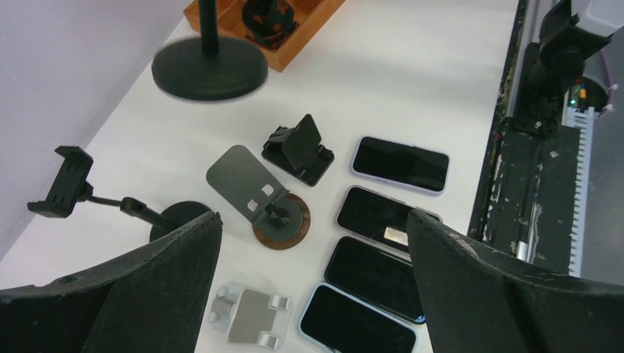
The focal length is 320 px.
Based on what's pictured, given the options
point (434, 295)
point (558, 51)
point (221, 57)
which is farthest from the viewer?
point (558, 51)

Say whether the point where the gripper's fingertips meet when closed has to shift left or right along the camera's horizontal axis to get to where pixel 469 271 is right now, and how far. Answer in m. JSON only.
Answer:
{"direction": "right", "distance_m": 0.044}

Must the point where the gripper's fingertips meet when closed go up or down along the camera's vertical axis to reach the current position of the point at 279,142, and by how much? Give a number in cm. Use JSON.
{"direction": "up", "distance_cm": 7.6}

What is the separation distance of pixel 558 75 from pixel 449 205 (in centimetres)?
25.5

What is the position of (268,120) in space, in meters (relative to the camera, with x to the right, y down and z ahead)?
(-0.091, -0.105, 0.589)

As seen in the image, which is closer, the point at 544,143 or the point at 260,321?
the point at 260,321

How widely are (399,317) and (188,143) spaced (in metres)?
0.462

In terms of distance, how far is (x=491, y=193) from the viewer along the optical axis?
486mm

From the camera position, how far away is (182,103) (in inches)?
24.87

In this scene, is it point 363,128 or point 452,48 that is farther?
point 452,48

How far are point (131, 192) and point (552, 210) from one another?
68.4 centimetres

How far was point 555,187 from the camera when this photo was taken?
1.560 ft

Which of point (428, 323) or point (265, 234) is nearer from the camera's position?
point (428, 323)

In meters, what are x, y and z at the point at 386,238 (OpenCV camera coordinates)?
(0.102, 0.090, 0.468)

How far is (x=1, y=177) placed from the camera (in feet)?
1.683

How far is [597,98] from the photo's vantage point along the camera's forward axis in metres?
0.528

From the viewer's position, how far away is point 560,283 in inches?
2.64

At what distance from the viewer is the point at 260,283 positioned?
470 millimetres

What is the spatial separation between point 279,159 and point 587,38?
0.467m

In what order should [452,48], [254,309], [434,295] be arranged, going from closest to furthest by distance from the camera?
[434,295], [254,309], [452,48]

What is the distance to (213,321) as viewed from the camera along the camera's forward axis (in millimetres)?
447

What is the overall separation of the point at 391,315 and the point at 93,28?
2.294 feet

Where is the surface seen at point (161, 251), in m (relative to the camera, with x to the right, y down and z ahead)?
(-0.046, 0.022, 0.094)

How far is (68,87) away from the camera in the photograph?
56.5 cm

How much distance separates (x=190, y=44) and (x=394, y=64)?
1.348 ft

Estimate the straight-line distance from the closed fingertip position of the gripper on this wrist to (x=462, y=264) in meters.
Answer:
0.073

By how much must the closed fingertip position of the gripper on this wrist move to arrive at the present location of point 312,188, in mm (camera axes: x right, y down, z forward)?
(-6, -1, 374)
